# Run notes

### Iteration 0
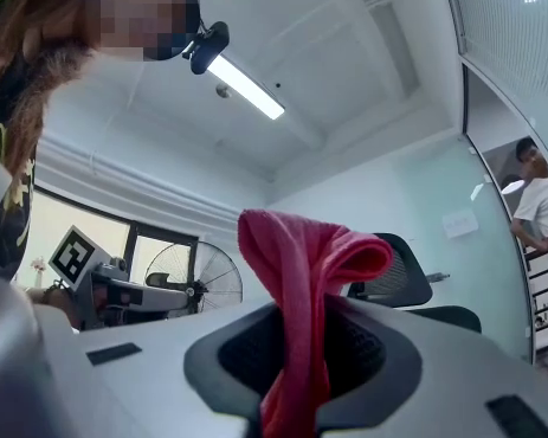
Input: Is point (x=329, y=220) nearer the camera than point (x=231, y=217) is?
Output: yep
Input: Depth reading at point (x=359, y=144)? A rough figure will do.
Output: I'd say 7 ft.

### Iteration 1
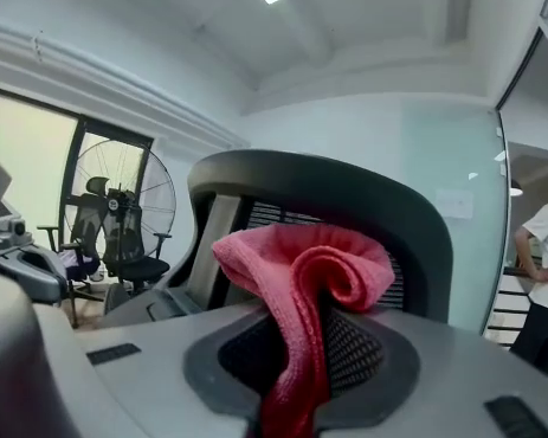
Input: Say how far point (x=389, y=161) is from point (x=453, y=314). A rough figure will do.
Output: They're about 4 ft apart.
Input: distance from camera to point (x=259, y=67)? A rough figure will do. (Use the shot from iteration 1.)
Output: Roughly 7 ft from the viewpoint.
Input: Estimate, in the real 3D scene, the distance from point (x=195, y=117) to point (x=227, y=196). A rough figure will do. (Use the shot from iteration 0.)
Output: Roughly 4 ft in a straight line.
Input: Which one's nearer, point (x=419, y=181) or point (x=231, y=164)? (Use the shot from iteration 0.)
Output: Should be point (x=419, y=181).
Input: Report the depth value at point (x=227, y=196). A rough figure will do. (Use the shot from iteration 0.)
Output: It's roughly 10 ft from the lens.
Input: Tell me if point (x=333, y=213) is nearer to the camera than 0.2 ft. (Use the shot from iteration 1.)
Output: nope
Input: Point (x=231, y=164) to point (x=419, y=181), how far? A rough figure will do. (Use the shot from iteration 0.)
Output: Best guess: 9 ft.
